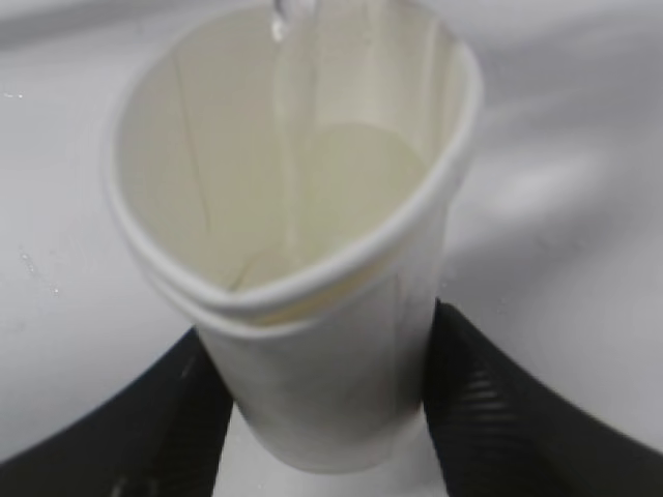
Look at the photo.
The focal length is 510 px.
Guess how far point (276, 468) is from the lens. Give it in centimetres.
16.6 cm

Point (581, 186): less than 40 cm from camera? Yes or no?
yes

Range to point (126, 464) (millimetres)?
62 mm

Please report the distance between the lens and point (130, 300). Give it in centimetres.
21.7 cm

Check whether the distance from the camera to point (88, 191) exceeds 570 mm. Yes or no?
no

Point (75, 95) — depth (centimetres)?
33.1 cm

